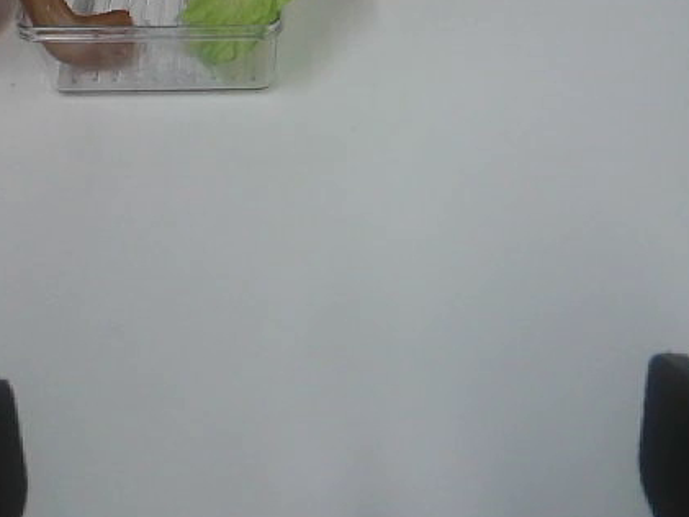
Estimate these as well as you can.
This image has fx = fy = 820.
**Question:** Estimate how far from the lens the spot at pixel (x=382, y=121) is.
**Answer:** About 17.0 inches

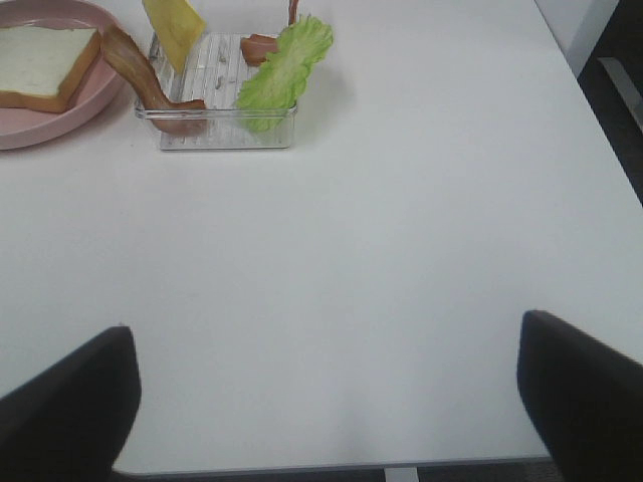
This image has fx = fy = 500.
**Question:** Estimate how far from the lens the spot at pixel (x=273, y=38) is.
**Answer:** About 20.7 inches

